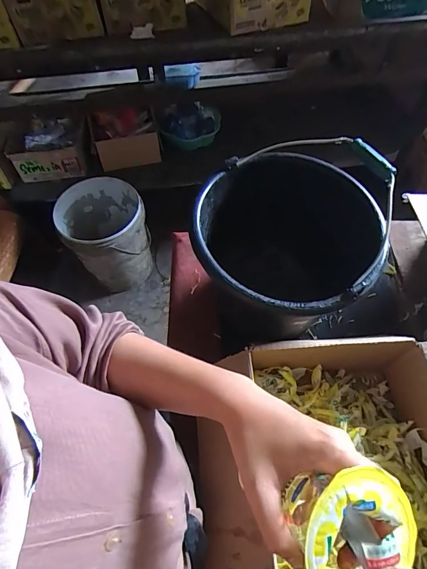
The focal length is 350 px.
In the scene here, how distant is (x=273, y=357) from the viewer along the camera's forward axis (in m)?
0.522

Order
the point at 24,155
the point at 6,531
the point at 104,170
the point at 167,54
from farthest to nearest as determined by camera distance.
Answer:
the point at 104,170, the point at 24,155, the point at 167,54, the point at 6,531

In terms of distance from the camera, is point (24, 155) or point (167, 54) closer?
point (167, 54)

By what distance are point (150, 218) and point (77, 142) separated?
0.402 metres

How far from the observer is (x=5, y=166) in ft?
4.211

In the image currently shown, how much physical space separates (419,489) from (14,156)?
147.0 cm

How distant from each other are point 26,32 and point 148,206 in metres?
0.680

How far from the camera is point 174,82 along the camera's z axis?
181.6cm

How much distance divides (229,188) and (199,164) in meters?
0.903

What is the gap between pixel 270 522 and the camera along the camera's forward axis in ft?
0.699

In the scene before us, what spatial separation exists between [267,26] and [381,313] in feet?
2.933

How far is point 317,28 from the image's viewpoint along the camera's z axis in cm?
106.5

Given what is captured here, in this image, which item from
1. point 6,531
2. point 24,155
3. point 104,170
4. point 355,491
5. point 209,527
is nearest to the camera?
point 6,531

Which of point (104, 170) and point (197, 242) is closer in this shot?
point (197, 242)

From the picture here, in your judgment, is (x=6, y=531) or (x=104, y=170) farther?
(x=104, y=170)

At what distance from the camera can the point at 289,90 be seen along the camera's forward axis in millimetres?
1386

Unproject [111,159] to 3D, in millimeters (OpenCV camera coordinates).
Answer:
(-399, -488, 1382)

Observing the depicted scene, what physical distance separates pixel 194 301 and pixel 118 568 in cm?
47.6

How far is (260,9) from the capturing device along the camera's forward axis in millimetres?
986

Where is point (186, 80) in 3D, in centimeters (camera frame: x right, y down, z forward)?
(-13.5, -102.9, 177.5)

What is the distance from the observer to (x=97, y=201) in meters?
1.373

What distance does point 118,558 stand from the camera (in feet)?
0.742

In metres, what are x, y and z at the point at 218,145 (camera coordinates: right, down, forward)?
(0.019, -0.565, 1.432)
